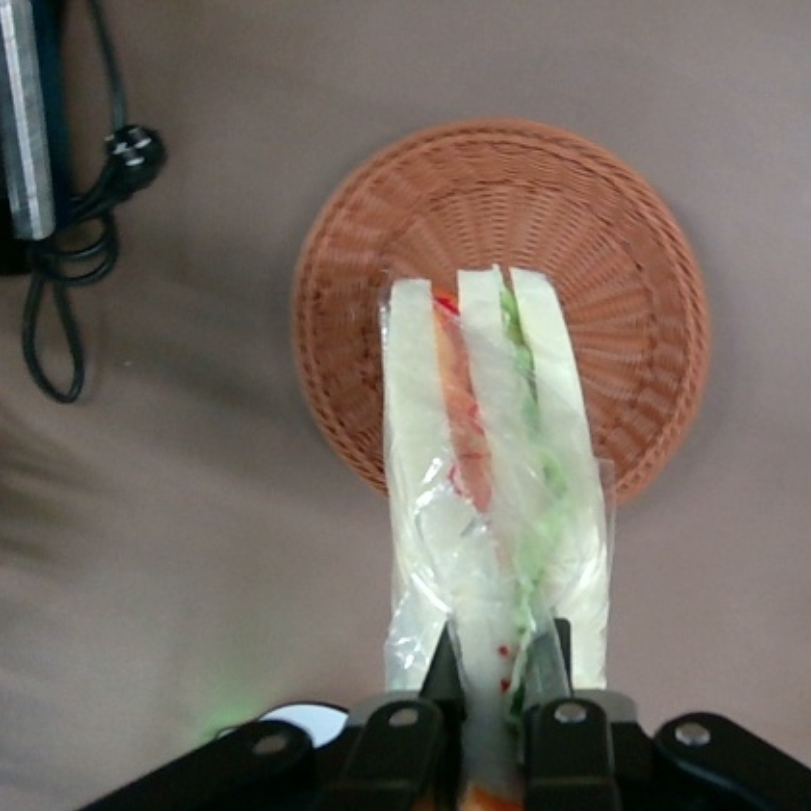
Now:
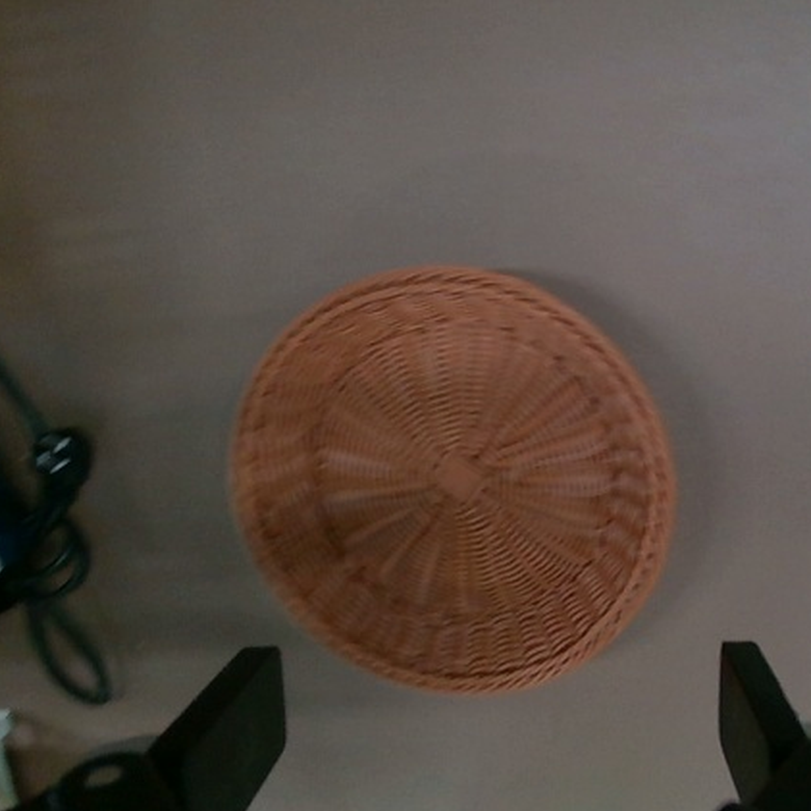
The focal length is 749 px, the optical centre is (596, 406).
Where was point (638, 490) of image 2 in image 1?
[659, 407]
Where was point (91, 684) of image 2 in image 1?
[62, 381]
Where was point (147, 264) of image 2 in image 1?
[300, 13]
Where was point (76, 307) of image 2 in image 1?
[211, 20]
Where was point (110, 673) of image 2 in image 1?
[86, 377]
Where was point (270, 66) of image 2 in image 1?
out of view
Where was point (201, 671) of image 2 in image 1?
[176, 410]
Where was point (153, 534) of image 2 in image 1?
[188, 265]
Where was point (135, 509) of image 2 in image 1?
[182, 235]
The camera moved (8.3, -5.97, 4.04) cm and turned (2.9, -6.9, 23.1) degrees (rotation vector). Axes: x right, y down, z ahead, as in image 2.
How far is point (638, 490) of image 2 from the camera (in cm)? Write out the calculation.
Same point in image 1: (659, 407)
Lens distortion: small
With the camera's turn undone = (659, 407) rotated by (-2.9, 6.9, -23.1) degrees = (752, 401)
Disparity in x = 752 - 638 = 114 px
Pixels from centre = 752 - 596 = 156 px
Depth = (focal length * move right - pixels from centre * move ahead) / disparity = (749 * 8.3 - 156 * 4.04) / 114 = (6216.7 - 630.24) / 114 = 5586.46 / 114 = 49.0 cm
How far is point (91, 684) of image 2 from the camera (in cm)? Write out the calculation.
Same point in image 1: (62, 381)
Lens distortion: small
With the camera's turn undone = (62, 381) rotated by (-2.9, 6.9, -23.1) degrees = (220, 599)
Disparity in x = 220 - 91 = 129 px
Pixels from centre = 220 - 596 = -376 px
Depth = (focal length * move right - pixels from centre * move ahead) / disparity = (749 * 8.3 - (-376) * 4.04) / 129 = (6216.7 - (-1519.04)) / 129 = 7735.74 / 129 = 60.0 cm
